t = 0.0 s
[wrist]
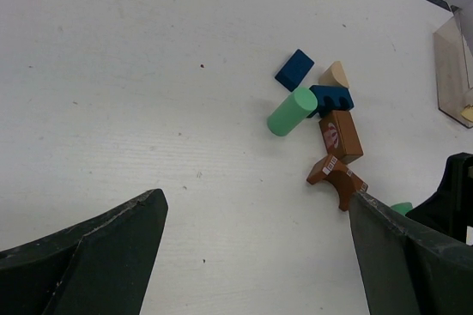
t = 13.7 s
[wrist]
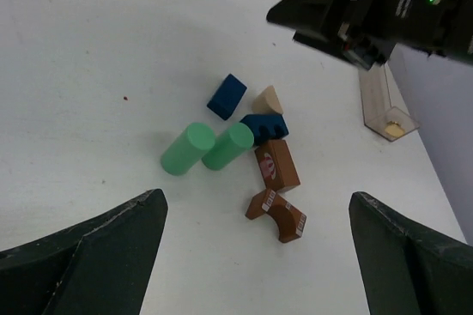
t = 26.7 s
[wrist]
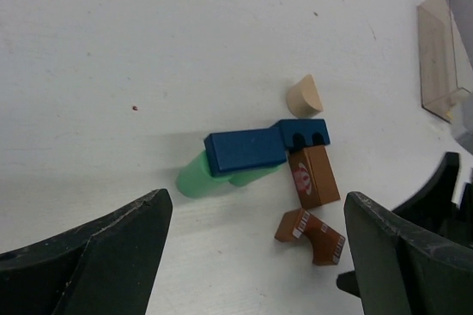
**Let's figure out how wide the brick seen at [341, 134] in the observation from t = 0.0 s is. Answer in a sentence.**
For the brick seen at [341, 134] in the observation from t = 0.0 s, the width is 0.040 meters.

